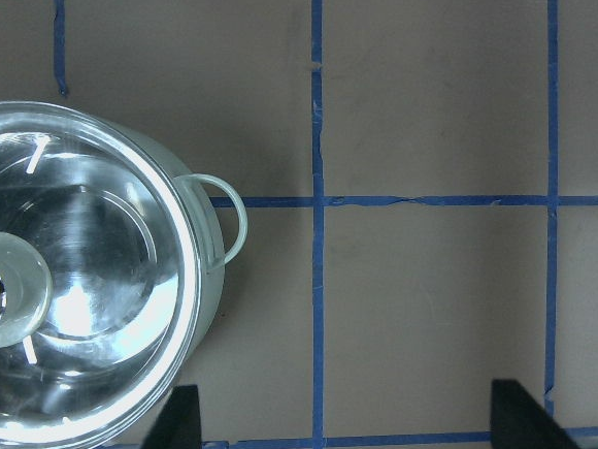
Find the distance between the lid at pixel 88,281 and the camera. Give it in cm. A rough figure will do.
It's roughly 42 centimetres from the lens.
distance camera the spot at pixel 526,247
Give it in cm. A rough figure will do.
Somewhere near 47 centimetres.
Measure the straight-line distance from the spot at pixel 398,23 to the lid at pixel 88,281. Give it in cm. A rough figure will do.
About 37 centimetres.
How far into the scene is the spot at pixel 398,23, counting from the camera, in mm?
It's roughly 461 millimetres from the lens.
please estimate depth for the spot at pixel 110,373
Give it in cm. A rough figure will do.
It's about 41 centimetres away.
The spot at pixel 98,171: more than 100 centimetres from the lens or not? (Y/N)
N.
